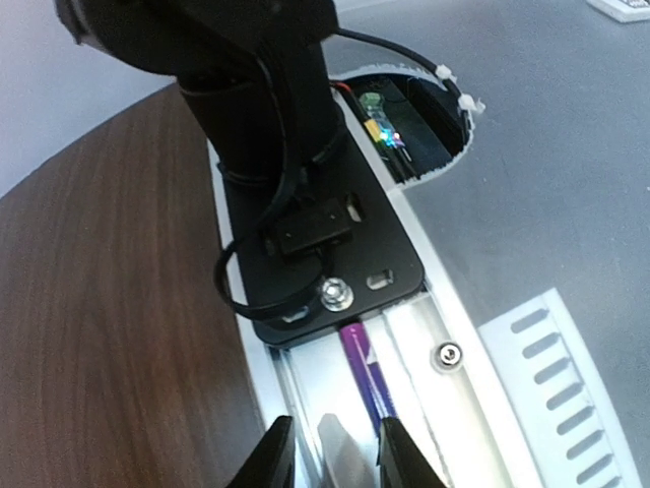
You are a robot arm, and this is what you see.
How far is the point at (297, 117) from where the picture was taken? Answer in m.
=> 0.123 metres
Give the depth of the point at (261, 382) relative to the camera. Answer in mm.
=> 125 millimetres
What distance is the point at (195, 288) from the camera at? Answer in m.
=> 0.150 metres
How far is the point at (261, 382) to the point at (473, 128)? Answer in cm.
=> 15.8 centimetres
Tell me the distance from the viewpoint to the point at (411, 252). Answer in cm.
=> 13.0 centimetres
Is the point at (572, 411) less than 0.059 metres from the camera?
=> no
